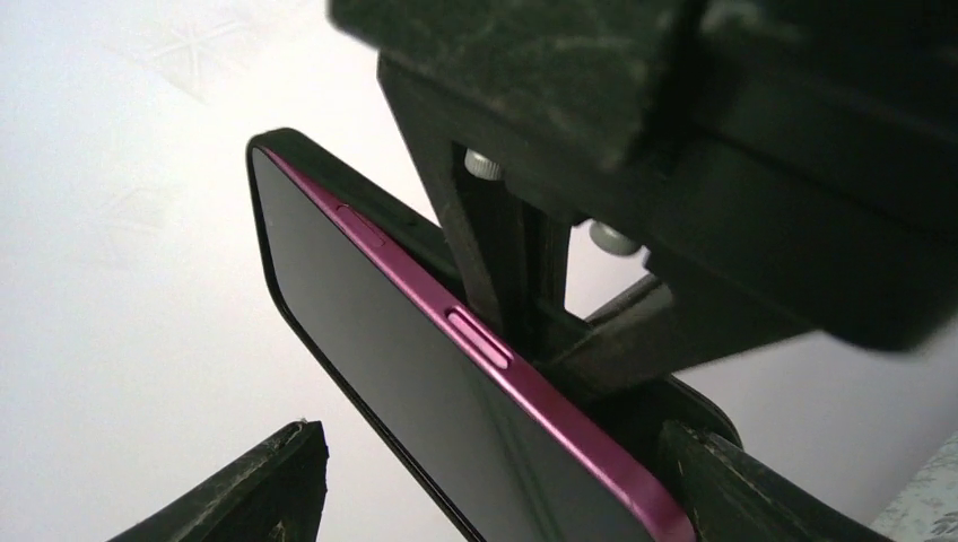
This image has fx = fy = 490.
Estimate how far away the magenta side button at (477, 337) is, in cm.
9.9
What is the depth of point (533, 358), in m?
0.10
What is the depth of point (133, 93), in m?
0.43
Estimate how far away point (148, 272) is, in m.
0.43
